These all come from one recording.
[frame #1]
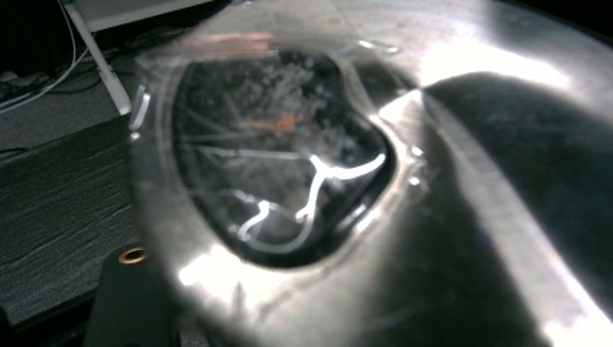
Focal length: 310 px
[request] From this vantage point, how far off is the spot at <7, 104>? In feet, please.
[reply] 8.2 ft.
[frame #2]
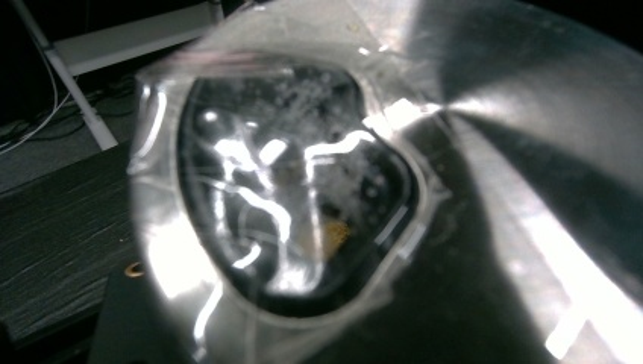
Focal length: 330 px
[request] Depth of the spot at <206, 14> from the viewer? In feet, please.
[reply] 9.8 ft.
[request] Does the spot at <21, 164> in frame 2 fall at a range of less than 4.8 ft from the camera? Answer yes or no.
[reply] No.
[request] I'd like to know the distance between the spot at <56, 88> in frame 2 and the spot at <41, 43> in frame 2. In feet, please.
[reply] 1.5 ft.
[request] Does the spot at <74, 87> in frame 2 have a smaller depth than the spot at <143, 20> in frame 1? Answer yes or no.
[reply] Yes.
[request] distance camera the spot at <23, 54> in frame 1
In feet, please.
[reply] 8.4 ft.
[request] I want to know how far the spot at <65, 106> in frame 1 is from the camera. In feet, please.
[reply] 8.2 ft.
